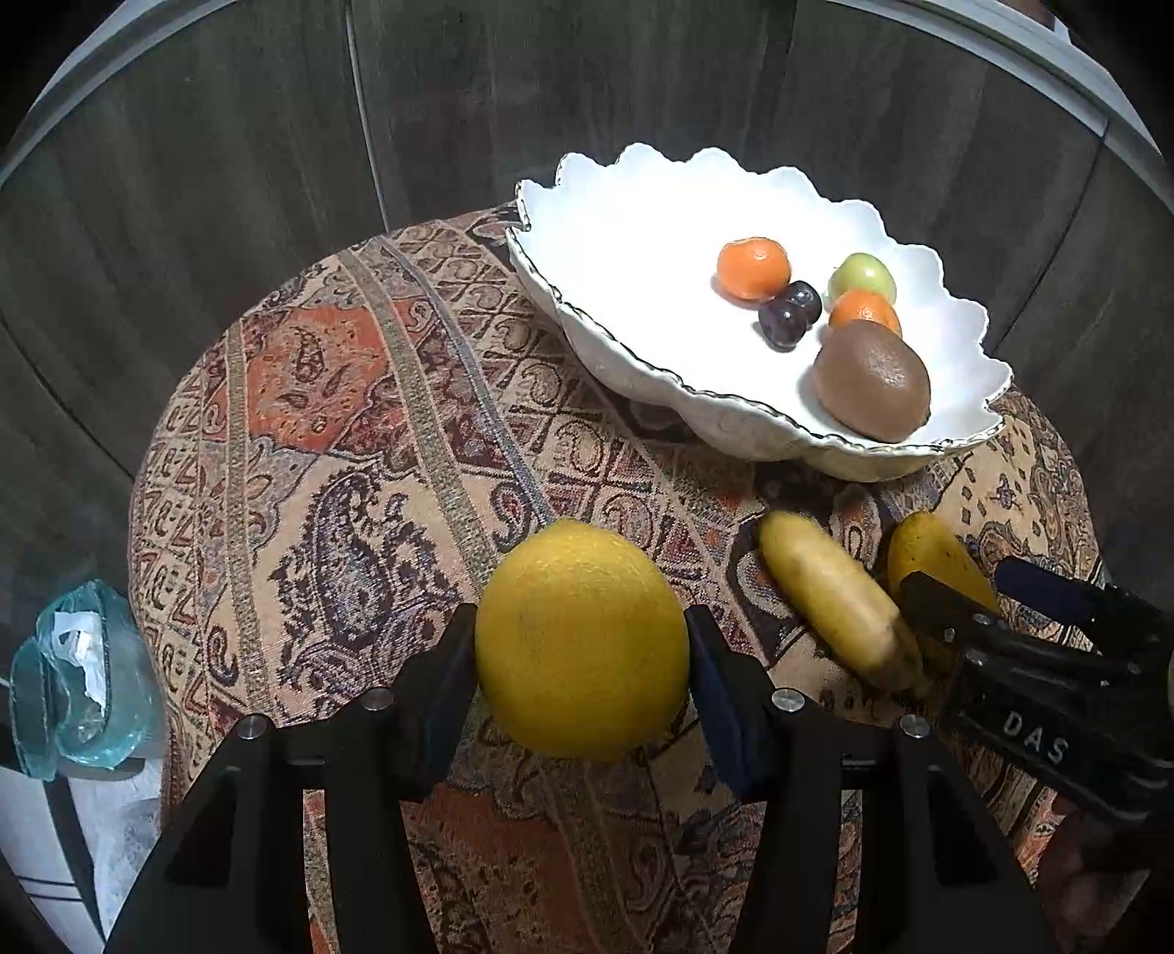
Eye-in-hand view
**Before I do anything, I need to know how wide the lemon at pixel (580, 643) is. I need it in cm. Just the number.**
4.8

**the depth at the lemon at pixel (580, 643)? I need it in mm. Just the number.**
88

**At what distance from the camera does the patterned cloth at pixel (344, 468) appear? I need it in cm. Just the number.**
18.5

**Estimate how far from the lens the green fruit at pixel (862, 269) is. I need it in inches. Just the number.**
8.4

